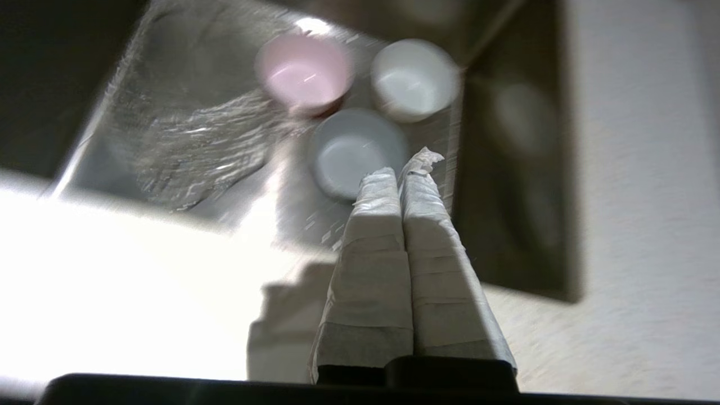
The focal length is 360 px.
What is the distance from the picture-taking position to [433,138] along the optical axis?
1.789ft

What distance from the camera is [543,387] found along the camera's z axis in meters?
0.25

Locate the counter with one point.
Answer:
(635, 315)

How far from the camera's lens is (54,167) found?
0.41m

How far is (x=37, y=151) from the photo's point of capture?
380 millimetres

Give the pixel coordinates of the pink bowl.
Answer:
(304, 70)

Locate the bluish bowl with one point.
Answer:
(346, 152)

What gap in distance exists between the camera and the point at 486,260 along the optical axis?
16.06 inches
